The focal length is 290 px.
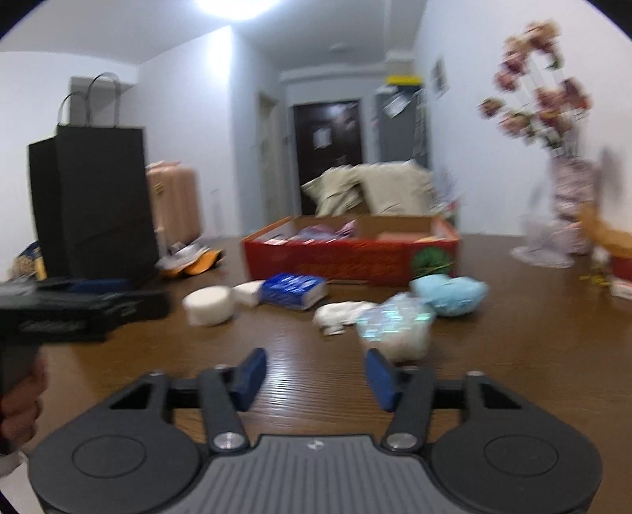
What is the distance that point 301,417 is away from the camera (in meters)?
0.203

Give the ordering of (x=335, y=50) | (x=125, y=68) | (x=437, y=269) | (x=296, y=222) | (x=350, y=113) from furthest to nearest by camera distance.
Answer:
(x=350, y=113) → (x=335, y=50) → (x=125, y=68) → (x=296, y=222) → (x=437, y=269)

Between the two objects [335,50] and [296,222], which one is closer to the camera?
[296,222]

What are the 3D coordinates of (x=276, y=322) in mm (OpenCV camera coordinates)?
(-50, 44, 345)

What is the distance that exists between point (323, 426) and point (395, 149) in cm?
312.7

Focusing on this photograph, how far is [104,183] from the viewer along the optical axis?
38.9cm

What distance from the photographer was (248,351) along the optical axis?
28.9 centimetres

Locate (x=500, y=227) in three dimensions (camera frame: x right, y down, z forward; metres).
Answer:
(0.861, -0.275, 1.183)

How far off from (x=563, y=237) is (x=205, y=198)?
3077 millimetres

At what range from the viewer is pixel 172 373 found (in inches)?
10.03

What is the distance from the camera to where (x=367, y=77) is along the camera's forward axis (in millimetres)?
3791

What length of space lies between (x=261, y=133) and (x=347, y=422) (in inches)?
154.57

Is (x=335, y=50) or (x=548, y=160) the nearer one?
(x=548, y=160)

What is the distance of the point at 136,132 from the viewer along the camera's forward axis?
18.18 inches

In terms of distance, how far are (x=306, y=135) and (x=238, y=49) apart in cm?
211.2

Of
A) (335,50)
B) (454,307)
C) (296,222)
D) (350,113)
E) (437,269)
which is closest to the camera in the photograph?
(454,307)

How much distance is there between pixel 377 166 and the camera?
3.937 ft

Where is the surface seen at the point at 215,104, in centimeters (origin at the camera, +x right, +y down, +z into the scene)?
(-105.1, -184.8, 245.6)

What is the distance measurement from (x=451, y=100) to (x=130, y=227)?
2.163 meters

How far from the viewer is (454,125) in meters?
1.707

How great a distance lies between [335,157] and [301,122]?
843 millimetres

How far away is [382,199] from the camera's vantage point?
1.206 metres
